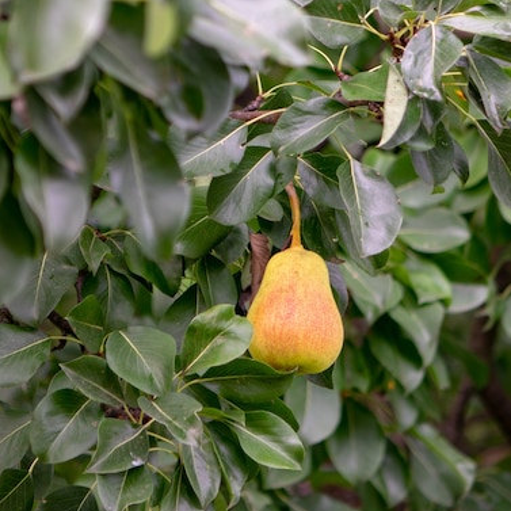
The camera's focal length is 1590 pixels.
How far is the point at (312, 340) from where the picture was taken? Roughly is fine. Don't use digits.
Ninety-seven centimetres.

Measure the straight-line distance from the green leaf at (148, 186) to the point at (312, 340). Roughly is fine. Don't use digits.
Twenty-three centimetres.

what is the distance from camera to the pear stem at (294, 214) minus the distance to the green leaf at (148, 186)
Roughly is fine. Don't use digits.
Twenty-six centimetres.

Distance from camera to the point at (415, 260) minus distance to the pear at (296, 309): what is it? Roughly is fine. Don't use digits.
Forty-two centimetres.

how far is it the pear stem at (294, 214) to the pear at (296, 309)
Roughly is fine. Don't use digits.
Nine centimetres.

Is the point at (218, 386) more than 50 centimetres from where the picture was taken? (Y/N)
Y.

